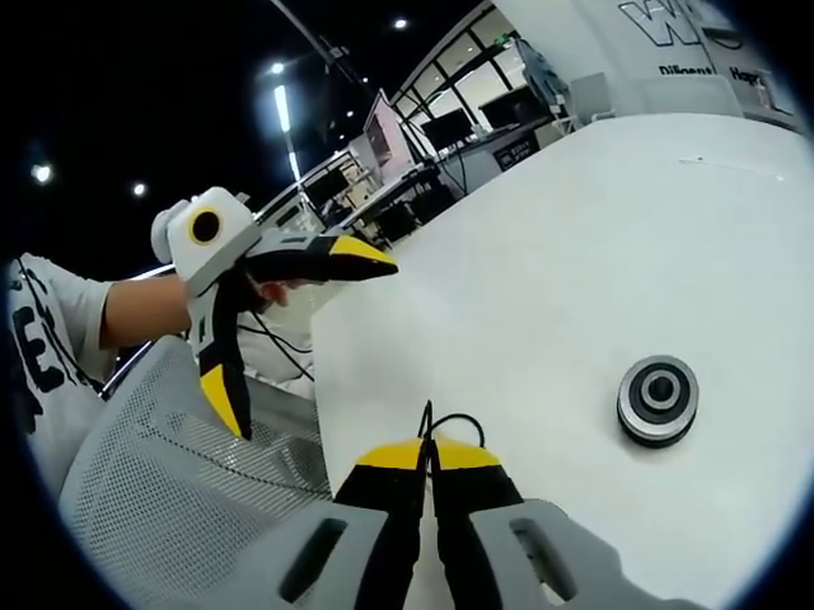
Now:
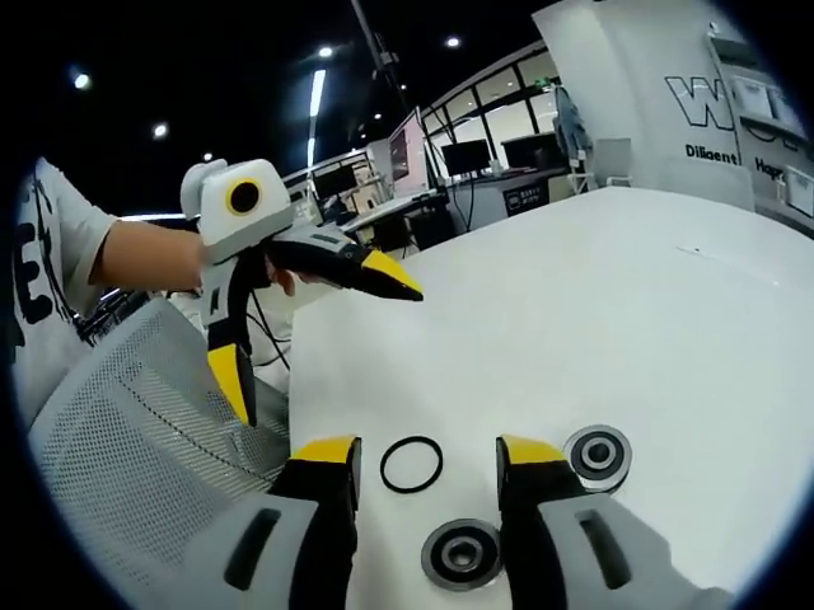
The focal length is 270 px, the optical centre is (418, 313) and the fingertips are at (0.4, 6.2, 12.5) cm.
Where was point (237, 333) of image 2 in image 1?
[226, 354]
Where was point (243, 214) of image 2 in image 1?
[209, 242]
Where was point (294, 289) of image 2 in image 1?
[286, 298]
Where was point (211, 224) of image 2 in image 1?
[184, 260]
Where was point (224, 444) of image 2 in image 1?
[272, 465]
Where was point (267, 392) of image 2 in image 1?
[303, 404]
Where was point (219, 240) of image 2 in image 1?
[195, 273]
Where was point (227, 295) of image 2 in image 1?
[211, 321]
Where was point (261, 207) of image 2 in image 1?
[224, 231]
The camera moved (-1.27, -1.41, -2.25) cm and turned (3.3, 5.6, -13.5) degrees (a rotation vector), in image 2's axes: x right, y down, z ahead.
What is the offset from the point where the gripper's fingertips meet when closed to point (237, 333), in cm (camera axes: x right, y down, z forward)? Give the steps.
Match in image 1: (226, 354)
Lens distortion: too large to triangulate
Estimated depth ~ 13.4 cm
Right of the camera ~ -10.7 cm
Down from the camera ~ 1.2 cm
Offset = (right, down, depth) - fingertips = (-10.7, 1.2, 13.4) - (0.4, 6.2, 12.5) = (-11.1, -5.0, 0.9) cm
If I closed now, would that point be between the fingertips? no
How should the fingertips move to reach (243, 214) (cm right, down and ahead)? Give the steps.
Match in image 1: (209, 242)
Lens distortion: too large to triangulate
Estimated depth ~ 15.3 cm
Right of the camera ~ -12.4 cm
Down from the camera ~ -7.0 cm
Offset = (right, down, depth) - fingertips = (-12.4, -7.0, 15.3) - (0.4, 6.2, 12.5) = (-12.8, -13.2, 2.8) cm
If I closed now, would that point be between the fingertips? no
